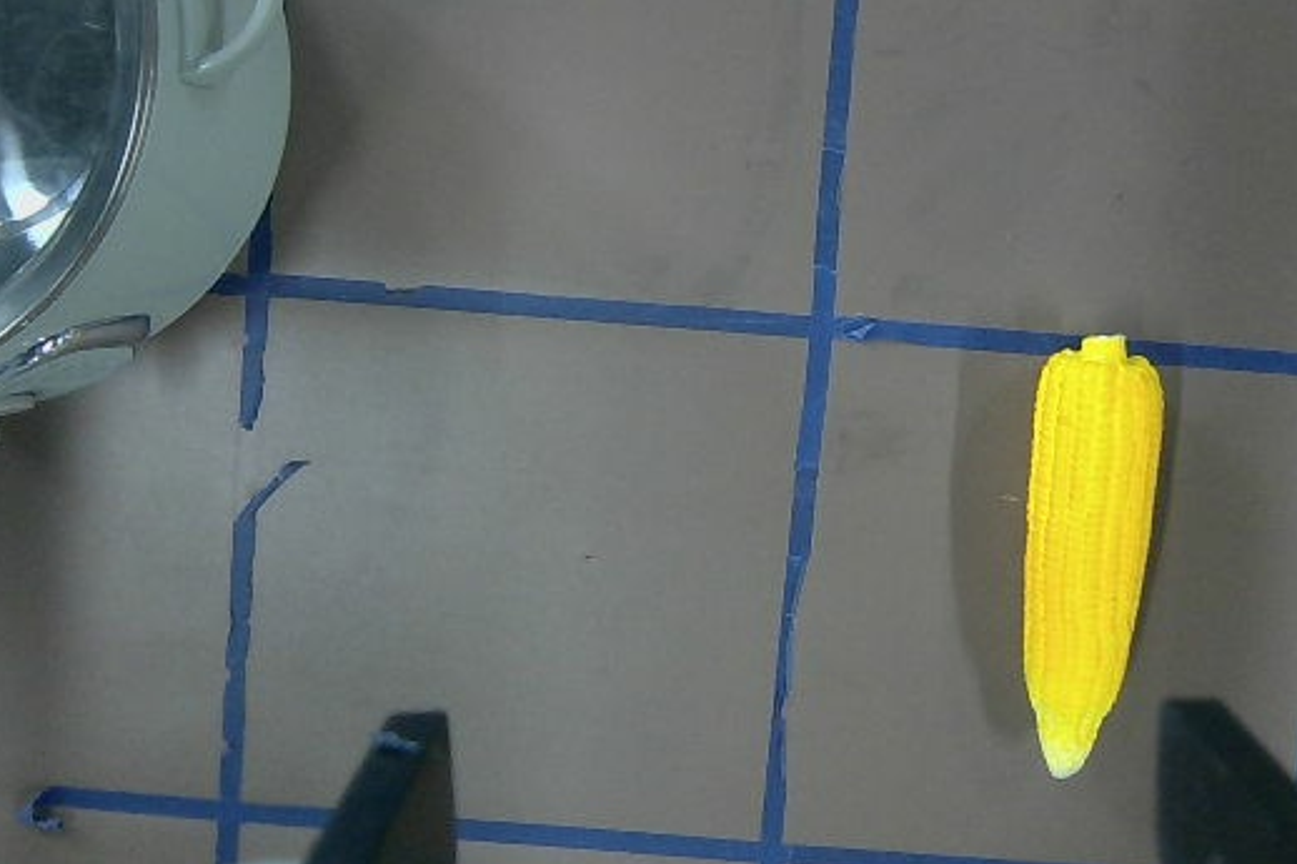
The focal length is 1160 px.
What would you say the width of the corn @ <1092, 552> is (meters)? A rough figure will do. 0.05 m
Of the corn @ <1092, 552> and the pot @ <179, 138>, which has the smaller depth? The pot
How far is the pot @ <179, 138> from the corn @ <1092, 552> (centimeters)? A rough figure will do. 37 cm
